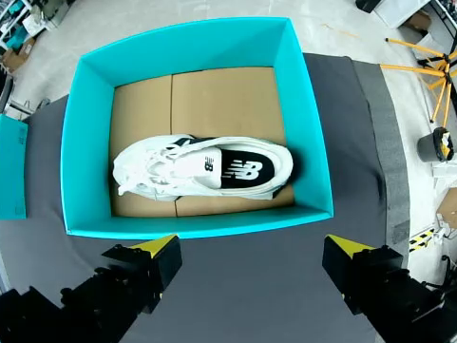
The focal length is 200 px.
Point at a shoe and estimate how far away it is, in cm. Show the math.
Location: (161, 168)
Edge pixels: (202, 138), (202, 195)
Span in the image = 195 - 138 = 57 px
True span: about 7.5 cm
Depth = focal length * true span / span in the image = 200 * 7.5 / 57 = 26.3 cm
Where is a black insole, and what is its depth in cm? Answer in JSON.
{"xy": [245, 169], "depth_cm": 30.2}
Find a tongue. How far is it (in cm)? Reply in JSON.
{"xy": [201, 164], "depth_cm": 25.5}
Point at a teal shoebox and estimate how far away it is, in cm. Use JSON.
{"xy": [254, 41], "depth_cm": 29.5}
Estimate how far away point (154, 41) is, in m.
0.25
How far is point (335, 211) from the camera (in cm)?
35.9
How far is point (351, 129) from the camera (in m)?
0.38
